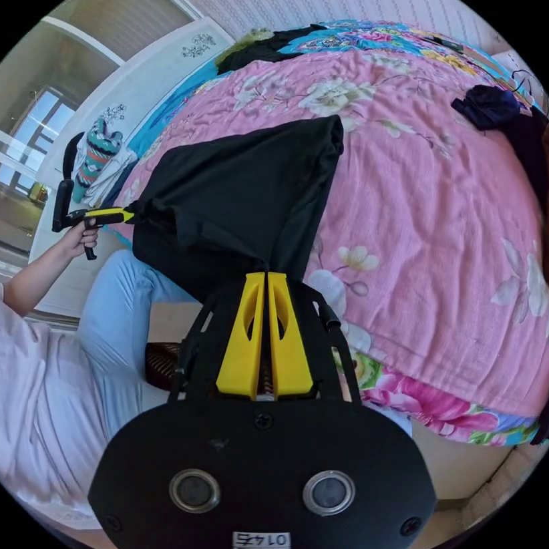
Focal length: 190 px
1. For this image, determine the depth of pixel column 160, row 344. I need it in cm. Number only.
40.8
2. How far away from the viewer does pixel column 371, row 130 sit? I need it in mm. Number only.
214
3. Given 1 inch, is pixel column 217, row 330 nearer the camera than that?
Nope
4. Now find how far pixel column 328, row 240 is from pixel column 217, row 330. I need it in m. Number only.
0.170
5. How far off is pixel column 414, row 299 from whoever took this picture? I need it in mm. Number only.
161
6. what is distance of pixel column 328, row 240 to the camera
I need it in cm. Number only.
20.9
